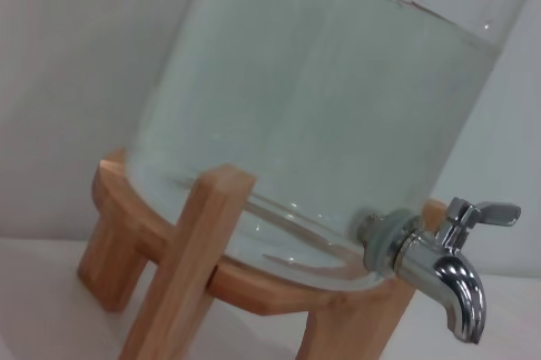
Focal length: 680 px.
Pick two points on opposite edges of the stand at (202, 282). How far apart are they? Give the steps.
Actual size: about 19.5 cm
Endpoints: (79, 266), (404, 309)
Size in pixels = sqrt((404 - 79)^2 + (309 - 266)^2) = 328 px
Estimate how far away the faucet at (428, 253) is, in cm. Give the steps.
Actual size: about 5.3 cm
Endpoints: (352, 230), (474, 268)
Size in pixels = sqrt((474 - 352)^2 + (268 - 230)^2) = 128 px
Distance = focal length * actual size / size in pixels = 680 * 5.3 / 128 = 28.2 cm
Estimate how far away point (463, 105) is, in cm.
29.2
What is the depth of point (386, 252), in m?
0.292
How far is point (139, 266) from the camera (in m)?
0.400
